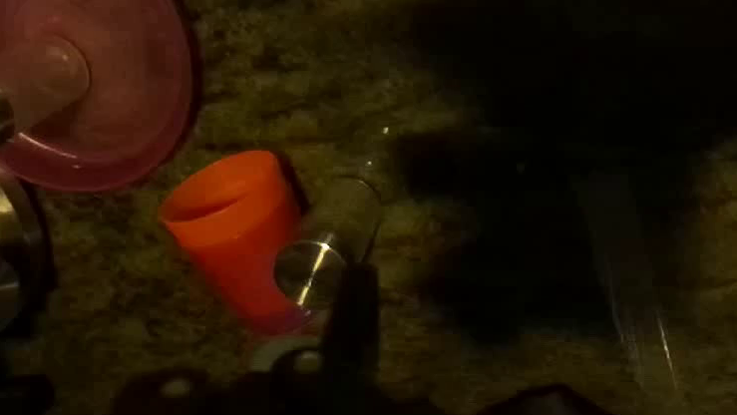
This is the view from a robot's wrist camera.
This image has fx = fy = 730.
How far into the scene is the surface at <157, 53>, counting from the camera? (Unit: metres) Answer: roughly 0.46 m
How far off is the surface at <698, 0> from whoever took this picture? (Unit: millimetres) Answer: roughly 382 mm
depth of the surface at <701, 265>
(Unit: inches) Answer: roughly 18 in
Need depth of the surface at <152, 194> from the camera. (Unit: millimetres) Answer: roughly 516 mm
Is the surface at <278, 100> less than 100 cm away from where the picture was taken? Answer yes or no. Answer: yes
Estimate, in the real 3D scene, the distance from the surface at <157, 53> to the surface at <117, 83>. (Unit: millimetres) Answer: roughly 36 mm
